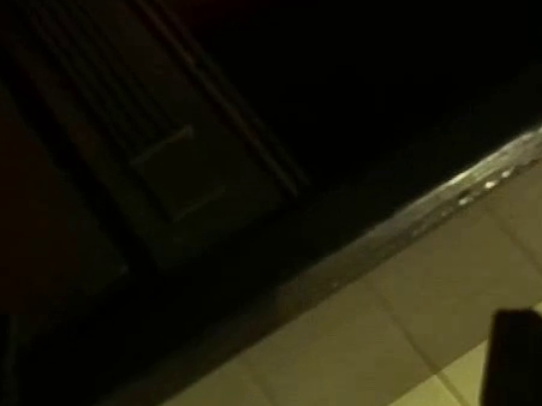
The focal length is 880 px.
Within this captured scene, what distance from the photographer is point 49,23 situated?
0.788 ft

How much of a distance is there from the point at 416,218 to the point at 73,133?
87 mm

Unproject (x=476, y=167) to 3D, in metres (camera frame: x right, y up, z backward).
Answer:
(0.046, 0.008, -0.216)

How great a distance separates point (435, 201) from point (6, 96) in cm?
11.3

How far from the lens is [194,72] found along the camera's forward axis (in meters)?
0.233

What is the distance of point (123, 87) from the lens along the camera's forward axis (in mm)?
231

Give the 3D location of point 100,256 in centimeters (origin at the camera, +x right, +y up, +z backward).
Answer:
(-4.1, -1.3, -21.1)

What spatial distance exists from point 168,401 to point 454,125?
95 mm

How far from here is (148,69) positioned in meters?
0.233

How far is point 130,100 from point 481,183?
0.288 feet

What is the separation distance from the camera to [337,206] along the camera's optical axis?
21.0cm

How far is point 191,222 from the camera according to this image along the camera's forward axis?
0.215m

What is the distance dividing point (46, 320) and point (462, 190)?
4.00 inches

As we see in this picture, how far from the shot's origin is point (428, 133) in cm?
22.0

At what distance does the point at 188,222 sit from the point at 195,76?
0.042 metres

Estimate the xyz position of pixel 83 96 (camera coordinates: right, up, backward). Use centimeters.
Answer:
(-4.9, 2.8, -23.0)

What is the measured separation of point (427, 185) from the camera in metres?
0.212

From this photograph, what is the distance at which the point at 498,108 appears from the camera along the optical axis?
8.79 inches
